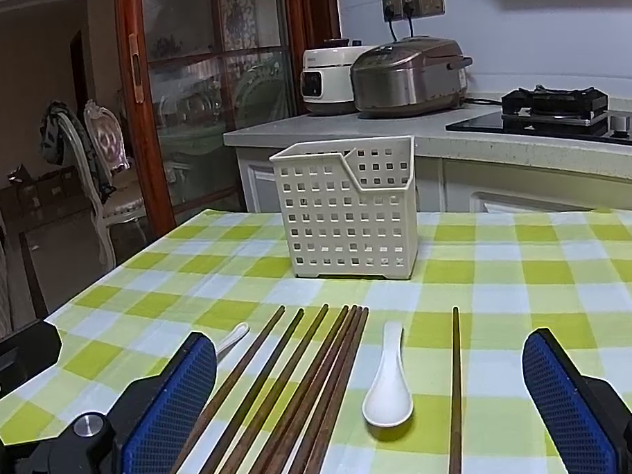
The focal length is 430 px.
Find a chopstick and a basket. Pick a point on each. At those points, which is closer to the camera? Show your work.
Chopstick: at (222, 443), depth ≈ 26.6 cm
Basket: at (350, 193), depth ≈ 44.6 cm
Comparison: 26.6 < 44.6
Closer: chopstick
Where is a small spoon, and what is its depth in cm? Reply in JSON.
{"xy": [388, 402], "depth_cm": 27.2}
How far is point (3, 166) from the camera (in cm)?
368.5
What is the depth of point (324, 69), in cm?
127.8
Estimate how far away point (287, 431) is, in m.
0.276
